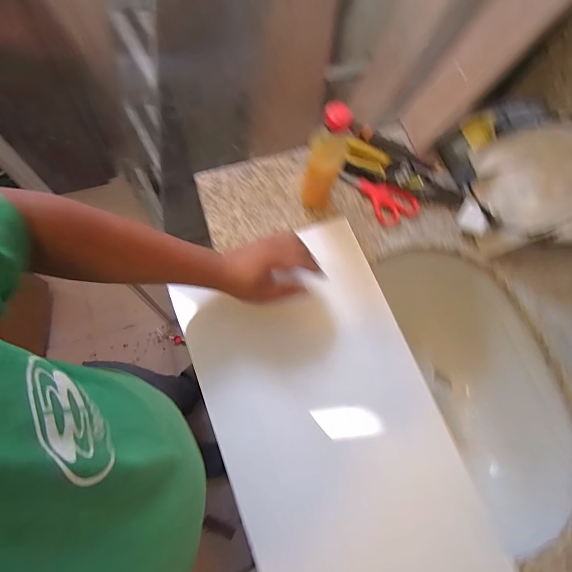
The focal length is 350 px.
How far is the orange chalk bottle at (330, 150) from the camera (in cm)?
52.0
